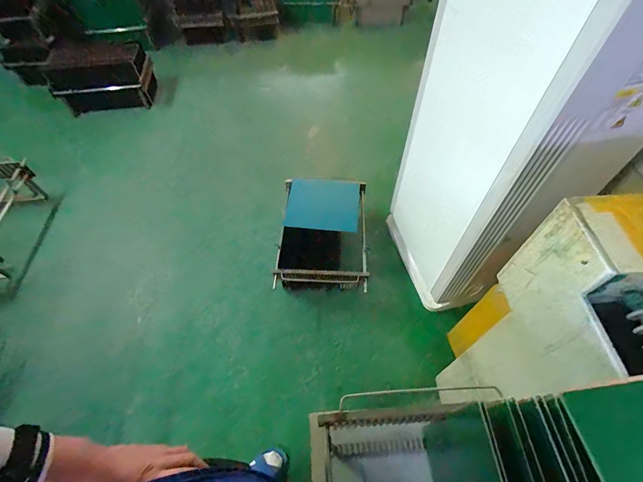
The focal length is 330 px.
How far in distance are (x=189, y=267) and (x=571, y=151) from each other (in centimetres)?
162.3

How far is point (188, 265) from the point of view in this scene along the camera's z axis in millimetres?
1731

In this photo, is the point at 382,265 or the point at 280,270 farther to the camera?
the point at 382,265

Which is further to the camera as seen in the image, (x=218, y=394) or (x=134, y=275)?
(x=134, y=275)

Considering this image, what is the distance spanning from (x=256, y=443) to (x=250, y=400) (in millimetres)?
170

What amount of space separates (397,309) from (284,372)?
63.5 centimetres

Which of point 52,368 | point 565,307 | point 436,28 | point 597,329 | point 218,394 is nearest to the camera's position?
point 597,329

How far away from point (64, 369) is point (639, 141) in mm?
2328

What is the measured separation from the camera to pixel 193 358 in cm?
144.9

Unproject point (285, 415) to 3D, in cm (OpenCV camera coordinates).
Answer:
(-15.8, 75.6, 143.4)

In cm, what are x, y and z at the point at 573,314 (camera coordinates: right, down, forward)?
(40.4, 11.9, 53.0)

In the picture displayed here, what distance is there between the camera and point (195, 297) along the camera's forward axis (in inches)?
65.30

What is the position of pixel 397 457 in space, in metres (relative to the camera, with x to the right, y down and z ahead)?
(0.188, 0.536, 0.818)

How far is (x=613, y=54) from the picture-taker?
0.606 metres

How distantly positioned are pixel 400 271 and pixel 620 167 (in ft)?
3.189

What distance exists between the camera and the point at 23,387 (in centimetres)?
158.6

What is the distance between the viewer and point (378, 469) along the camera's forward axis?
810 millimetres

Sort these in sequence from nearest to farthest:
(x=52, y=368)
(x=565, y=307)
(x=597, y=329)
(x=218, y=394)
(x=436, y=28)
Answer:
1. (x=597, y=329)
2. (x=565, y=307)
3. (x=436, y=28)
4. (x=218, y=394)
5. (x=52, y=368)

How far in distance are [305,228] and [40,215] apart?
6.196 feet

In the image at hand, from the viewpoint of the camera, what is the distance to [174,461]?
0.477 metres

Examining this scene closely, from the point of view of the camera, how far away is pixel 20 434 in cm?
39.8

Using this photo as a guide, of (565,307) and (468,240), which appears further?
(468,240)

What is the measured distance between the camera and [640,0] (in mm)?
530
